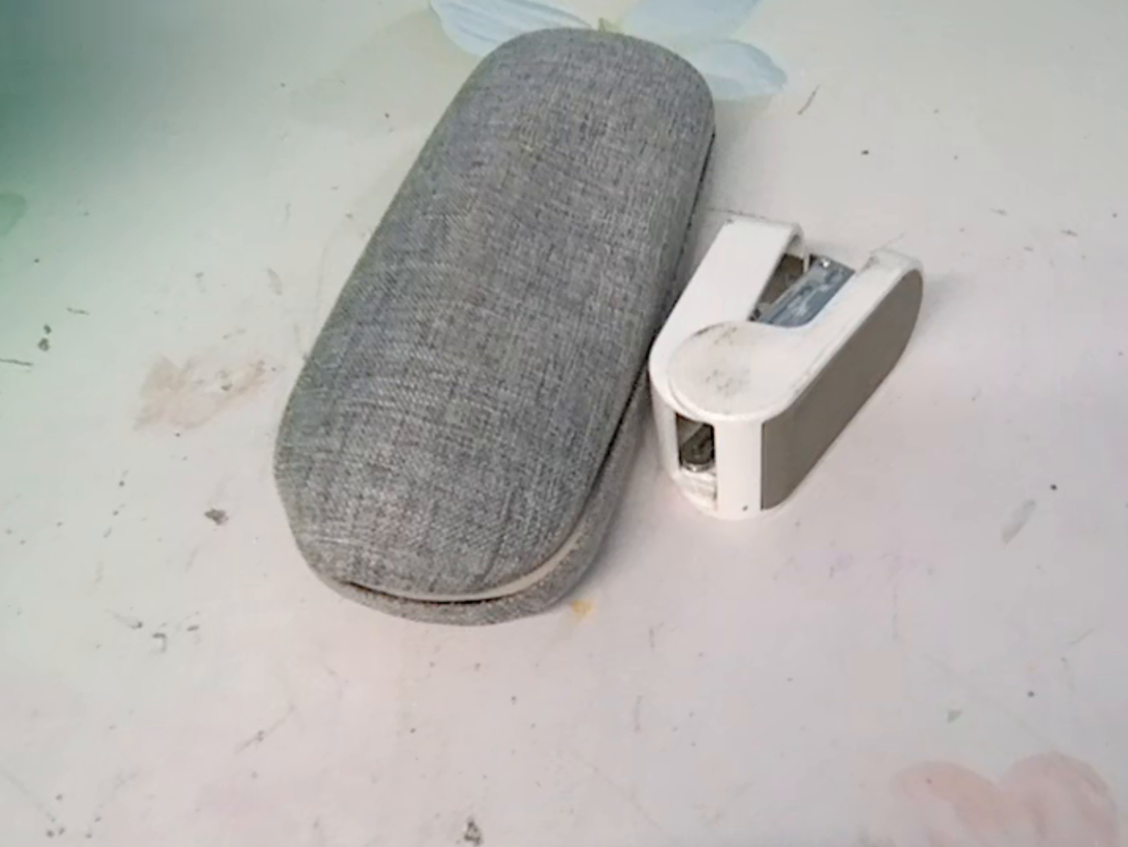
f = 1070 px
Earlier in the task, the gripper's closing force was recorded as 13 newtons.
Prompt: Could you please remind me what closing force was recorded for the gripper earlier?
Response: 13 newtons

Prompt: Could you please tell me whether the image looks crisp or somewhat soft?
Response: The image looks somewhat soft, with fine details slightly blurred.

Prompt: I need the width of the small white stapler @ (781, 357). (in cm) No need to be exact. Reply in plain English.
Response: Just about 4 cm.

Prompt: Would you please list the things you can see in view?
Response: There is a grey fabric case and a small white and grey stapler on a pale, marked surface with faint floral patterns.

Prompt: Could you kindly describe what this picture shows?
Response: The picture shows a grey, fabric-covered oblong case lying beside a small white stapler-like device on a pale, scuffed surface with faded floral decoration.

